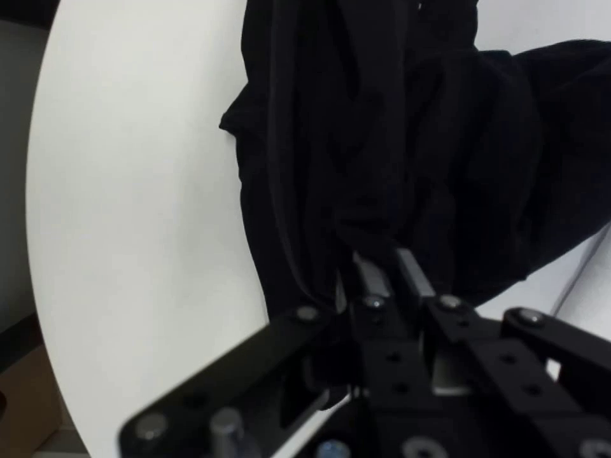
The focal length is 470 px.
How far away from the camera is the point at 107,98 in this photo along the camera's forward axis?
36.0cm

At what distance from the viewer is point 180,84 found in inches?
13.71

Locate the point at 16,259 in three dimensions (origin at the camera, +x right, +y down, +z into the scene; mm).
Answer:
(-282, 30, 450)

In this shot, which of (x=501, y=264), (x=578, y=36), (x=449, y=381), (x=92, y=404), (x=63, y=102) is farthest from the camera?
(x=92, y=404)

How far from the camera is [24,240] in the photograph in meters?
0.45

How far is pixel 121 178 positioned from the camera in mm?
373

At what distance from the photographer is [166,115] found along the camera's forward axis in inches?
13.98

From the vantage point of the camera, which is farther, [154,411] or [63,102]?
[63,102]

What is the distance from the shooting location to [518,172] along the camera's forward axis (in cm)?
22.9

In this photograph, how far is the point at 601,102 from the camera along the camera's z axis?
23.2cm

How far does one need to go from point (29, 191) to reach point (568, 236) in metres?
0.40

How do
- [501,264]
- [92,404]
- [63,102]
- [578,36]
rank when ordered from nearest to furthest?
[501,264] < [578,36] < [63,102] < [92,404]

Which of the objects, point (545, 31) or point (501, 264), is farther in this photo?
point (545, 31)

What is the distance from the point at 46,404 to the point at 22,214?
1.04 m

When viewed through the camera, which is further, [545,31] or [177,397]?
[545,31]

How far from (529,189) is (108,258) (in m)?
0.32

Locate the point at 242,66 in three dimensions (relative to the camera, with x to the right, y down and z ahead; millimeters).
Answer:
(-46, -118, 338)

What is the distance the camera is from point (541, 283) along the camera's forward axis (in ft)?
1.10

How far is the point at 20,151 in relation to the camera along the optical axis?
416mm

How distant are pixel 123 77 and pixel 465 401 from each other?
34.5cm

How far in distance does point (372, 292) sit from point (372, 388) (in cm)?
4.9

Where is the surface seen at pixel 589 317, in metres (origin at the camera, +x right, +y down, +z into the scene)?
(0.198, 0.062, 0.330)

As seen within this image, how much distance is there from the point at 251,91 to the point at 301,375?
24.0 centimetres
